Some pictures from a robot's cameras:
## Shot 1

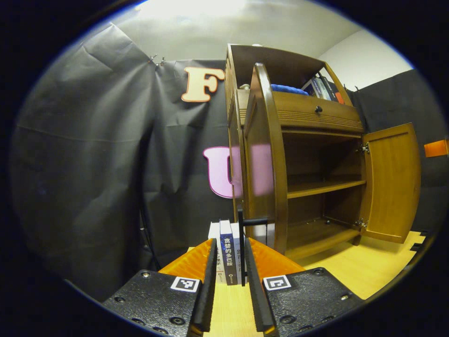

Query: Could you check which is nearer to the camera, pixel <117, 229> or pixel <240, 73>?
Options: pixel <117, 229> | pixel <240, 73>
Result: pixel <117, 229>
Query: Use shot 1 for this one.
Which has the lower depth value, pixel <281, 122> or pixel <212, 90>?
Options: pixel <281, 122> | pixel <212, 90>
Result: pixel <281, 122>
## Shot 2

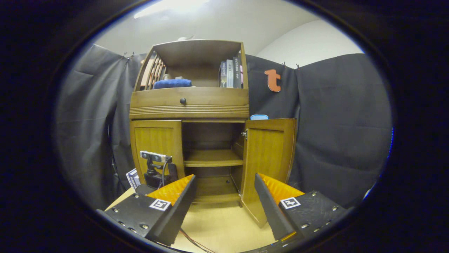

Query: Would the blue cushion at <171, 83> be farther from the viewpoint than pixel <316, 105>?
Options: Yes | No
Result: No
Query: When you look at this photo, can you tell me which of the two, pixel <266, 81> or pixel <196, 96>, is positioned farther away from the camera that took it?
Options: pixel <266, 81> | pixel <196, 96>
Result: pixel <266, 81>
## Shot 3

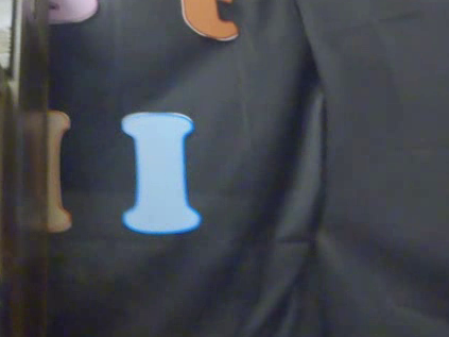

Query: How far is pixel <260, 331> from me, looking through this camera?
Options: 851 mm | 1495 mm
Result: 851 mm
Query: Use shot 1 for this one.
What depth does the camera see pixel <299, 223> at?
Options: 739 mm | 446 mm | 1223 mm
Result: 739 mm
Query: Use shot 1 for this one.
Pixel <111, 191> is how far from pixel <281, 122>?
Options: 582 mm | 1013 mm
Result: 582 mm
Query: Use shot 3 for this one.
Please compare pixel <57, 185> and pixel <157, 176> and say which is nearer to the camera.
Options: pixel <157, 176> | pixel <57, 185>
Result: pixel <57, 185>
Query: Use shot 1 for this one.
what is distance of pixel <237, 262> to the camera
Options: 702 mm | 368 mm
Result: 368 mm
